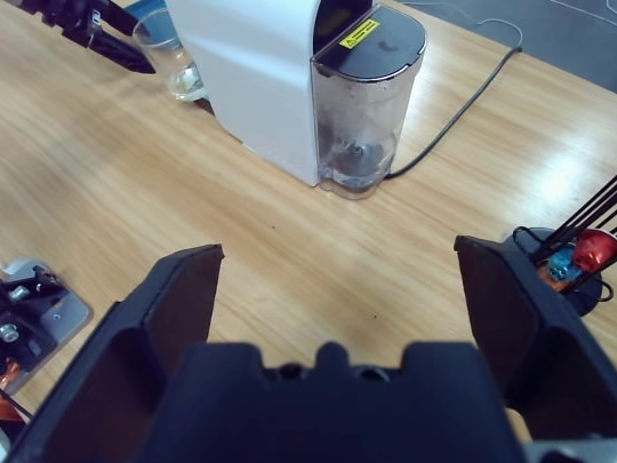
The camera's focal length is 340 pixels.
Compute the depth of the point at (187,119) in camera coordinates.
Around 0.515 meters.

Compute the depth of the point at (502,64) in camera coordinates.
Around 0.535 meters.

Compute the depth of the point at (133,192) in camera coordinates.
Around 0.452 meters.

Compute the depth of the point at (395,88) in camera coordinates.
Around 0.301 meters.

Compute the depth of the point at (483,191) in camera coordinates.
Around 0.423 meters.

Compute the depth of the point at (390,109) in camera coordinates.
Around 0.321 meters.

